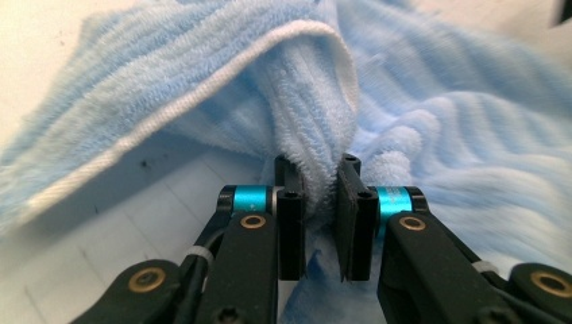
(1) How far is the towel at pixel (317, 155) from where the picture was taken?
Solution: 9.6 centimetres
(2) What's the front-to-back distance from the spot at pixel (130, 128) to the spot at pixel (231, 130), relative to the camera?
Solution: 2.6 centimetres
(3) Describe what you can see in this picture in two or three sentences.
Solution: A black robotic gripper with shiny blue bands holds a bunched part of a light blue, ribbed towel between its two jaws. The towel has a pale edge and spreads out on both sides over a whitish surface marked with thin lines. Parts of the cloth look blurred.
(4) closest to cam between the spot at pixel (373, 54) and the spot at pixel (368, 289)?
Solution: the spot at pixel (368, 289)
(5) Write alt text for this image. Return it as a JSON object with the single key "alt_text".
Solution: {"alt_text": "Close view of a black two-jawed gripper pinching a light blue towel over a pale surface with thin lines."}
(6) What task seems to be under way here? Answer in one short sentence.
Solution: The gripper seems to be picking up or handling a cloth, perhaps to fold it.
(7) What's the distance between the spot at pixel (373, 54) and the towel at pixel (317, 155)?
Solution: 11.1 centimetres
